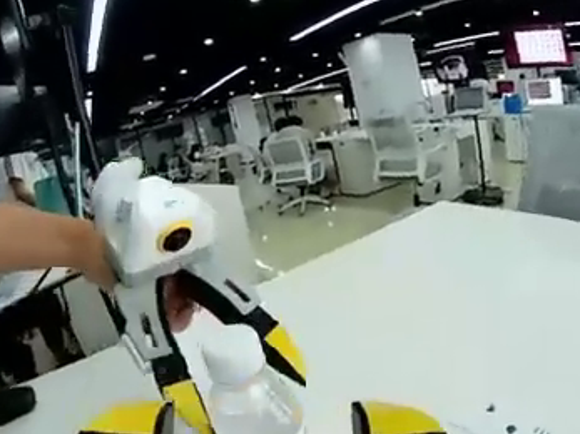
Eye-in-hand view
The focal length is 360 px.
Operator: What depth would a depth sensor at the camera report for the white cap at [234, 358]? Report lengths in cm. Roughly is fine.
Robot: 19 centimetres
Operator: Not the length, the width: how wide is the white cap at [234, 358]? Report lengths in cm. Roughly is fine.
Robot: 3 centimetres
